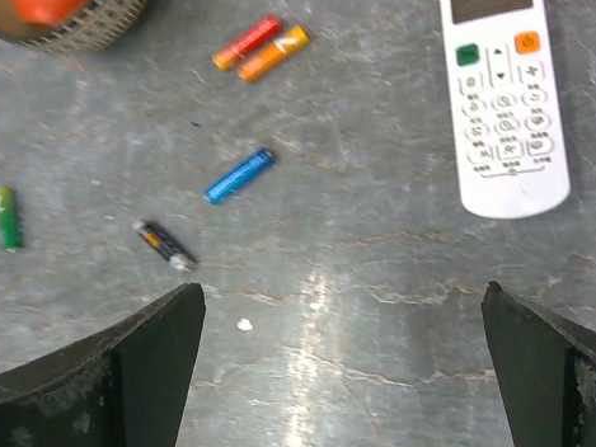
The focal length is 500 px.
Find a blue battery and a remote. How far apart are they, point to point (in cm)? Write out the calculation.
Blue battery: at (262, 158), depth ~ 26.7 cm
Remote: at (507, 126), depth ~ 21.9 cm
Difference in the image plane ~ 11.7 cm
Depth difference = 26.7 - 21.9 = 4.8 cm
Total distance = sqrt(difference in the image plane**2 + depth difference**2) = sqrt(11.7**2 + 4.8**2) = 12.6 cm
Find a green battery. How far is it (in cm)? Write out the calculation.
Location: (4, 208)
Edges: (1, 187), (10, 250)
Apparent size = sqrt((10 - 1)**2 + (250 - 187)**2) = 64 px
Actual size ~ 4.3 cm
Distance from the camera = focal length * actual size / apparent size = 500 * 4.3 / 64 = 33.6 cm
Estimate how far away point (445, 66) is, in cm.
25.4
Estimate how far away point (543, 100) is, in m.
0.216
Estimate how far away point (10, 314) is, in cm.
31.4
